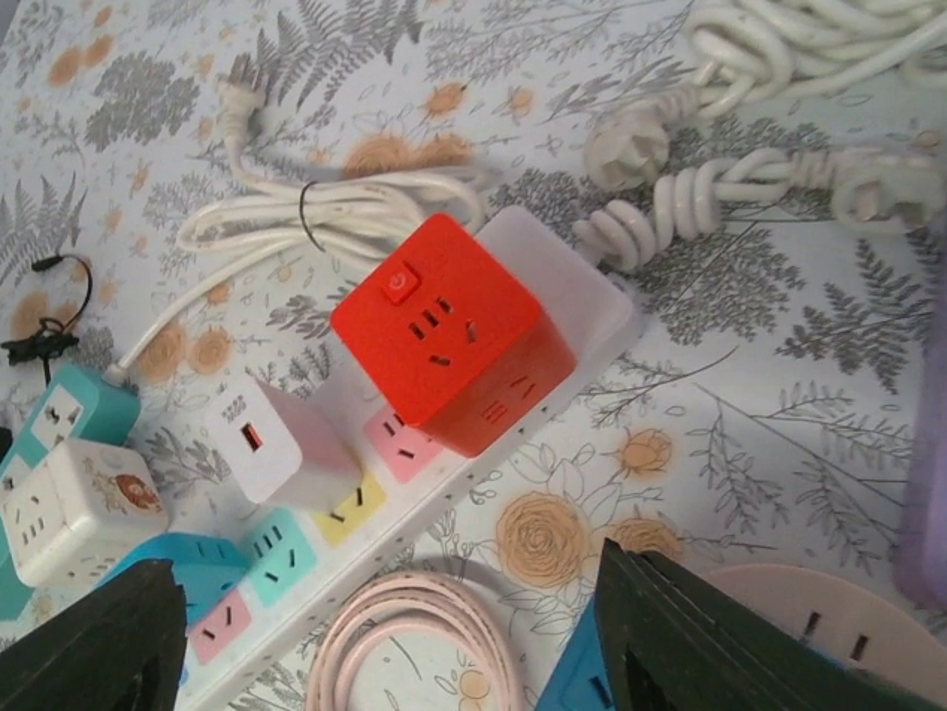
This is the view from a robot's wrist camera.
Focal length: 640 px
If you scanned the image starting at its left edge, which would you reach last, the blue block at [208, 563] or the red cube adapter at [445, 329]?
the red cube adapter
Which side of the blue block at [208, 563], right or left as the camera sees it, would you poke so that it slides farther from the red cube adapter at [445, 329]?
right
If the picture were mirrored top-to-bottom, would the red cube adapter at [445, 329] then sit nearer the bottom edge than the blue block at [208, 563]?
yes
